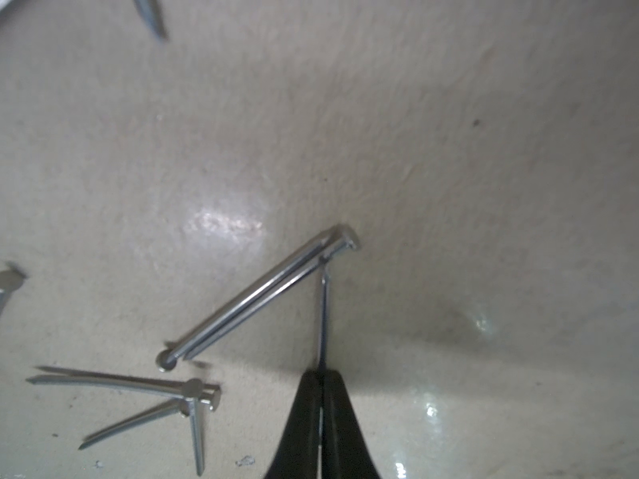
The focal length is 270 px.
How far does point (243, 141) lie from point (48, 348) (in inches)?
4.24

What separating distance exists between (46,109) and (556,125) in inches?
4.38

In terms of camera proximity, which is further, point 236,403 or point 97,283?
point 236,403

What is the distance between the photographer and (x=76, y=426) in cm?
12.3

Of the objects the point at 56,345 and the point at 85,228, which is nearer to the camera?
the point at 85,228

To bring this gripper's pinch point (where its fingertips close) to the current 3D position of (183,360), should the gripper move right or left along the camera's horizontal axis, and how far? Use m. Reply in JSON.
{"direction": "left", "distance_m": 0.049}

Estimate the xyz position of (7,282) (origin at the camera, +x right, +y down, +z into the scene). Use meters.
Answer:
(-0.097, 0.013, 0.084)

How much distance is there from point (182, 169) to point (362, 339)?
6.8 centimetres

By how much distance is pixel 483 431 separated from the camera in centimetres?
10.2

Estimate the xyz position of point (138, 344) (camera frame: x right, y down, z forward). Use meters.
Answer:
(-0.063, 0.034, 0.095)

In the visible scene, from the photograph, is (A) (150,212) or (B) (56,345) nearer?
(A) (150,212)

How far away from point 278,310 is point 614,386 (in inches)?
4.35

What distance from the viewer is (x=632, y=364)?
81 millimetres

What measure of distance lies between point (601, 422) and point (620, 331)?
42 millimetres

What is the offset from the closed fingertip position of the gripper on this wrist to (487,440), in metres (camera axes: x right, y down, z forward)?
(0.064, 0.023, 0.009)

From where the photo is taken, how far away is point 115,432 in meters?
0.120

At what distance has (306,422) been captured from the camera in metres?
0.071

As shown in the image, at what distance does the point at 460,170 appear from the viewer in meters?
0.060

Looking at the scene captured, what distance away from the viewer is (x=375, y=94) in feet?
0.179

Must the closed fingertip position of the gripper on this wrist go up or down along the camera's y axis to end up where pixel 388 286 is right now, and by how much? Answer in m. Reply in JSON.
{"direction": "up", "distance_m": 0.038}

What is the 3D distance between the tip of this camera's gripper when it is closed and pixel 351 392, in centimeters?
1.1

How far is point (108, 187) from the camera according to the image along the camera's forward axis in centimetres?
6.9

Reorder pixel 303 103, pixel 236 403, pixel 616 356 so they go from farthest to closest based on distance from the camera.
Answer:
pixel 236 403 → pixel 616 356 → pixel 303 103

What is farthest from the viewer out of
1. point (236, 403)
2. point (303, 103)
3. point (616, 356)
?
point (236, 403)

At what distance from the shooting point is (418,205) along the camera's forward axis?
64 millimetres

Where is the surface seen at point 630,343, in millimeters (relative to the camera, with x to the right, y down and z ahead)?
(91, 28, 78)

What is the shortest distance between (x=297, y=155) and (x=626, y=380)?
4.75 inches
